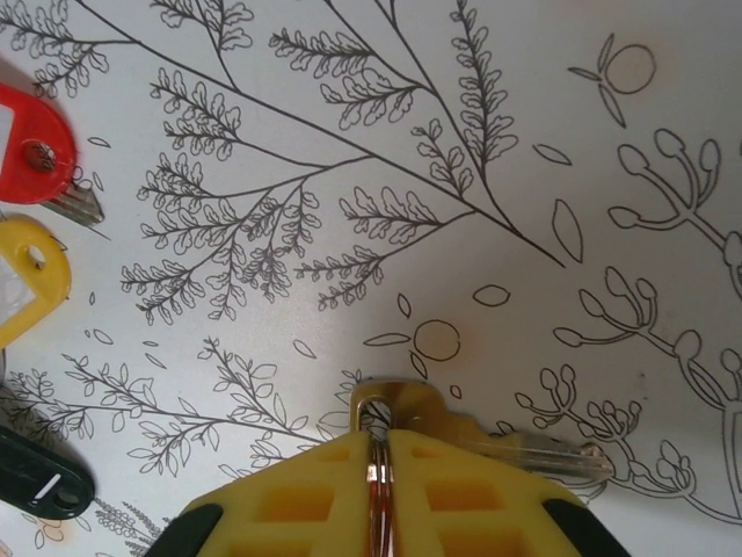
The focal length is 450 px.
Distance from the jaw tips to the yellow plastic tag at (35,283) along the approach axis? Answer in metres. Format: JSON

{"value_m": 0.024}

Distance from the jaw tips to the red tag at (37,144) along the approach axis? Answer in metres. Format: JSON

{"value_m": 0.026}

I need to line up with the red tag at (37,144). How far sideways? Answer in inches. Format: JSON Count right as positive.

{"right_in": -2.8}

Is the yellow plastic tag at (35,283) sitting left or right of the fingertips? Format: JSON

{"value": "left"}

